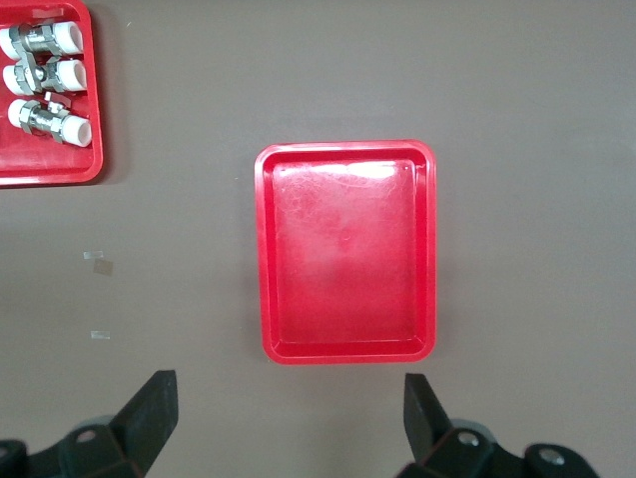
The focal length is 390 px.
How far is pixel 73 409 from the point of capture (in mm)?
639

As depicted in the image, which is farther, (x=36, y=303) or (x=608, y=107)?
(x=36, y=303)

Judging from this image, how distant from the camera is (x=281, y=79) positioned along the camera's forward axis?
0.58 m

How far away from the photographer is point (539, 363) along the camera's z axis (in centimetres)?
61.1

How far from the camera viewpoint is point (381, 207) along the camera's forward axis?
0.59m

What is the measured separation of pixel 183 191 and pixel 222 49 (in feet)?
0.72

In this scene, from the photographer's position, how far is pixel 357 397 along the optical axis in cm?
62.4

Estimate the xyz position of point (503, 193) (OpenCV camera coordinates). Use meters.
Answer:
(0.284, -0.070, 0.587)

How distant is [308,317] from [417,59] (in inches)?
16.73

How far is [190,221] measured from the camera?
604 millimetres

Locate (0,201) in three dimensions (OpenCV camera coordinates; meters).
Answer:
(-0.502, -0.059, 0.608)

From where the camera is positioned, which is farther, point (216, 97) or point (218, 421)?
point (218, 421)

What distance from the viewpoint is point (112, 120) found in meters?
0.59

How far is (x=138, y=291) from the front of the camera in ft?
2.02

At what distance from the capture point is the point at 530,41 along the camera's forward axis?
56.4 centimetres

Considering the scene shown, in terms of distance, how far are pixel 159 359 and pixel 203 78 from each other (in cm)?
44.8

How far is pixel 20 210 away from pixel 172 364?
0.34m

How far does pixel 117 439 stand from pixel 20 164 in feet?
2.14

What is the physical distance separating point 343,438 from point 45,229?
58.7 centimetres

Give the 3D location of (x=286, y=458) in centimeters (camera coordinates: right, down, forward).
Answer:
(-5.3, 36.5, 63.7)
